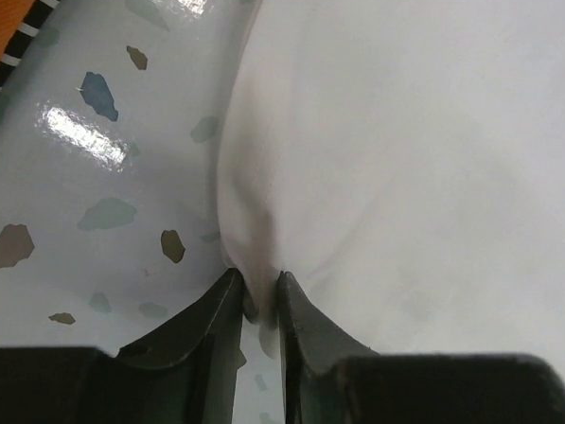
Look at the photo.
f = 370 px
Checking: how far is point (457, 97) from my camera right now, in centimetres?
Looks like 14.5 centimetres.
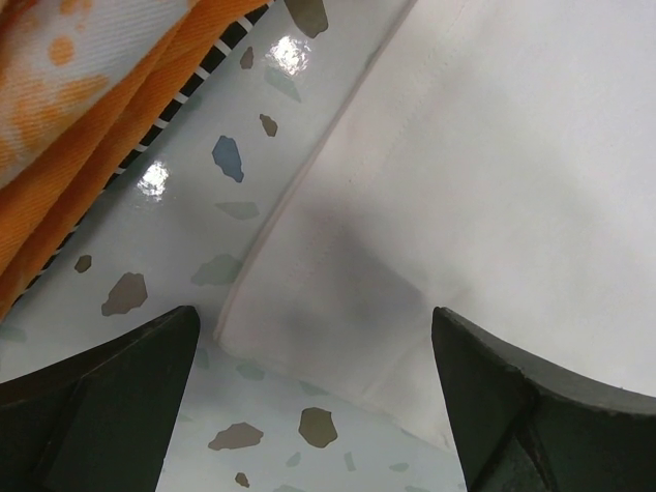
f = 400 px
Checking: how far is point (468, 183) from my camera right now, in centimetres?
Looks like 14.9 centimetres.
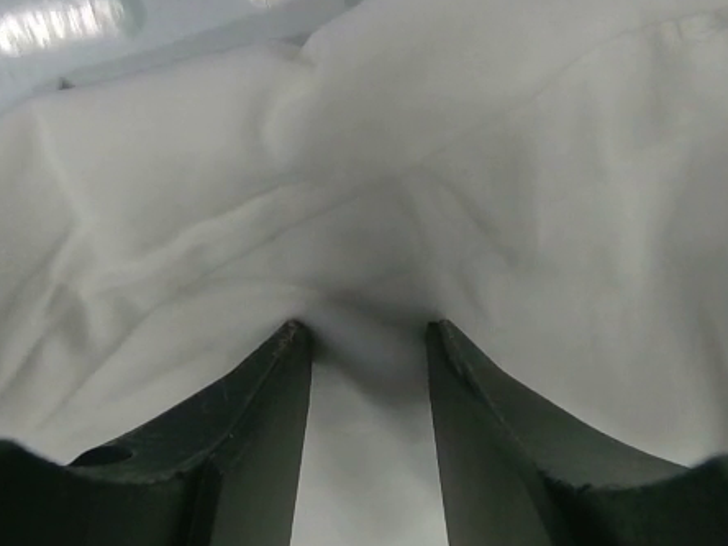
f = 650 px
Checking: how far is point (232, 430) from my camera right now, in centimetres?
Looks like 8.3 centimetres.
